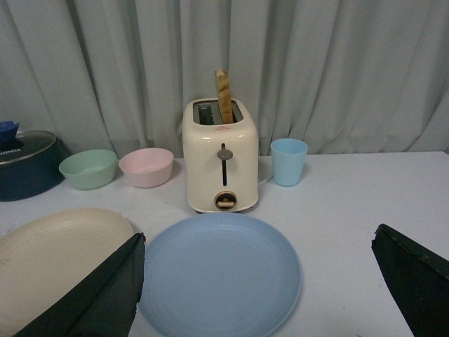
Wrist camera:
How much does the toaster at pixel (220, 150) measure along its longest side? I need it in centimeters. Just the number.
19.2
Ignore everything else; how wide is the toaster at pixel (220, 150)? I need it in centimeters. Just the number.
12.8
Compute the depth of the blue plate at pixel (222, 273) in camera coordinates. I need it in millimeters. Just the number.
404
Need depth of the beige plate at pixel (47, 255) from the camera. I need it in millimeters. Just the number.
444
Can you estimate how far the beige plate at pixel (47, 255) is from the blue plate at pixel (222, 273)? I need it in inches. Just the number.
11.2
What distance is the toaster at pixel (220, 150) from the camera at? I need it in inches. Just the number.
17.4
